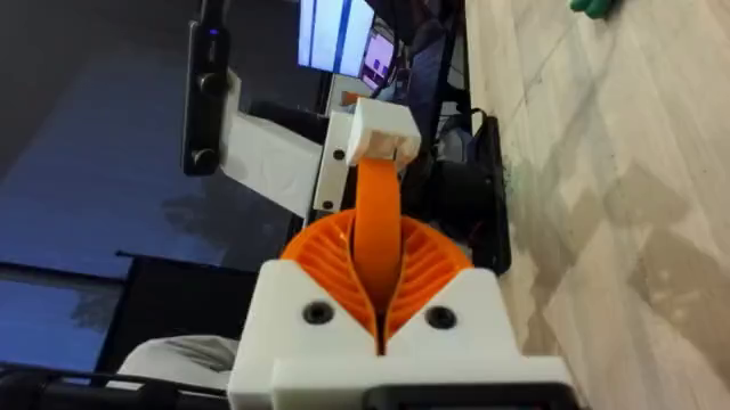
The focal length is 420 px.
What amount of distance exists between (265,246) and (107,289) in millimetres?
584

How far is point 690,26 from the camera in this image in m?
0.240

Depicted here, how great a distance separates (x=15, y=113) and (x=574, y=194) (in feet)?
7.202

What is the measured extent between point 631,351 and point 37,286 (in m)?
1.836

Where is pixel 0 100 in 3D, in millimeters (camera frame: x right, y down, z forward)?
(-1550, -414, 1748)

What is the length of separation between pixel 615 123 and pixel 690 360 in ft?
0.513

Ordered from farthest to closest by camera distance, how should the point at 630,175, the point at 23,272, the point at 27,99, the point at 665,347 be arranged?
the point at 27,99 → the point at 23,272 → the point at 630,175 → the point at 665,347

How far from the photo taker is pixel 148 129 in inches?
73.27

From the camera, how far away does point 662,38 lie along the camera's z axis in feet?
0.853

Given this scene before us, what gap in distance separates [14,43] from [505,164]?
2.370 meters

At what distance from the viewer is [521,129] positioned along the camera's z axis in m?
0.419

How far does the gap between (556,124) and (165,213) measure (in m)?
1.690

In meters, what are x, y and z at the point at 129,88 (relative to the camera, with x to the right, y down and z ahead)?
(-1.112, -0.514, 1.926)

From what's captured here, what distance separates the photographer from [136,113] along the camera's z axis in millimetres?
1880

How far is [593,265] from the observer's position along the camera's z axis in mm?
283

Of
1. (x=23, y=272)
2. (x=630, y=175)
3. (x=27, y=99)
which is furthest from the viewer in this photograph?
(x=27, y=99)

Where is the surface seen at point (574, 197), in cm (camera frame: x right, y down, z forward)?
(15.5, -0.1, 31.7)

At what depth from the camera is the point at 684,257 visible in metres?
0.218

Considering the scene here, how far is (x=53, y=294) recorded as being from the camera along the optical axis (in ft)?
4.864

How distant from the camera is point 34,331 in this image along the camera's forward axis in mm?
1425

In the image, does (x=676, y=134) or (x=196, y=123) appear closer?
(x=676, y=134)

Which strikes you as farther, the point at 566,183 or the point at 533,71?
the point at 533,71

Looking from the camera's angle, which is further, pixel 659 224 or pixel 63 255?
pixel 63 255
